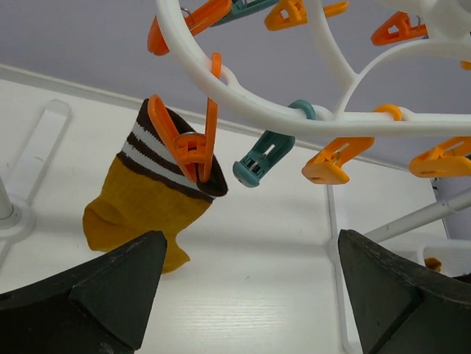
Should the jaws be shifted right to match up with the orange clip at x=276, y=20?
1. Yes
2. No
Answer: 1. Yes
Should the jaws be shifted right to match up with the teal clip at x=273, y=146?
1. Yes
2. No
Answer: 1. Yes
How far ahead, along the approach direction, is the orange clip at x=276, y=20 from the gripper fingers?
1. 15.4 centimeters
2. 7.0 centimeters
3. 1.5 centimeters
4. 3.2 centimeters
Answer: 1. 15.4 centimeters
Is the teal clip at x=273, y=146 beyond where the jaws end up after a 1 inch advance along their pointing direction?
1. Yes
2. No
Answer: 1. Yes
